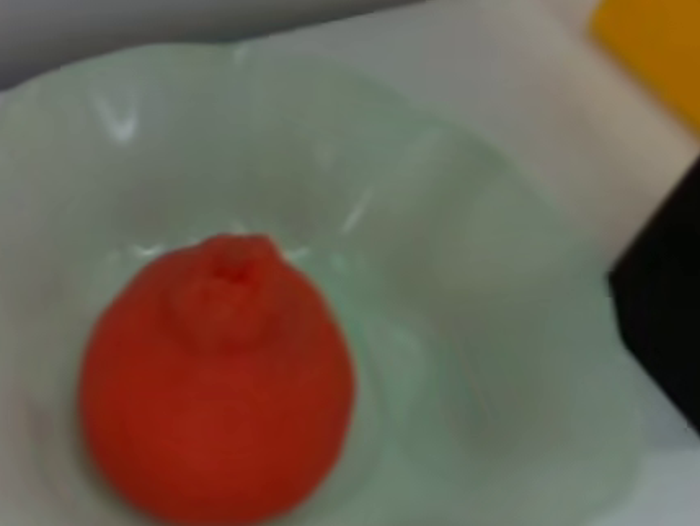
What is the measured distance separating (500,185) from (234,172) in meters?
0.091

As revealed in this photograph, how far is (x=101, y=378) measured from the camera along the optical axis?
10.23 inches

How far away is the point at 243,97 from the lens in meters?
0.338

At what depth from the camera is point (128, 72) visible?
320mm

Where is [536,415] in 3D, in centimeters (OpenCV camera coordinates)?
(5.8, 4.7, 30.9)

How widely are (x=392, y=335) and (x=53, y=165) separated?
0.409ft

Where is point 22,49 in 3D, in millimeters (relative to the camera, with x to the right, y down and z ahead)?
(-129, -84, 393)

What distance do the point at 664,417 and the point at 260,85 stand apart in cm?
19.0

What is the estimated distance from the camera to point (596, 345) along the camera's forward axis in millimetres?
312

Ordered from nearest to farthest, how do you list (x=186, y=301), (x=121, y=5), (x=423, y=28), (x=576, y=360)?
(x=186, y=301), (x=576, y=360), (x=121, y=5), (x=423, y=28)

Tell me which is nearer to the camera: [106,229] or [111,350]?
[111,350]

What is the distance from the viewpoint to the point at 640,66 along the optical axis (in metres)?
0.494

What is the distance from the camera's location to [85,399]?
0.266 meters

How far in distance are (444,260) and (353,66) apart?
13.8cm

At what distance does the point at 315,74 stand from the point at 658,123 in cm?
20.8

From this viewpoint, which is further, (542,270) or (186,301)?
(542,270)

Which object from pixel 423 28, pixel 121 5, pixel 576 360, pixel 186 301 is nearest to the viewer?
pixel 186 301

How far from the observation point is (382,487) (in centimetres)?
30.4

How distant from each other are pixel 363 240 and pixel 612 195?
0.142m

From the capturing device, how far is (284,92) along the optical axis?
0.341 metres

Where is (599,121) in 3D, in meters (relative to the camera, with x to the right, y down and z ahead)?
(0.115, -0.065, 0.470)

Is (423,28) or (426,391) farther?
(423,28)

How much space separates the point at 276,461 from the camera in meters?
0.259
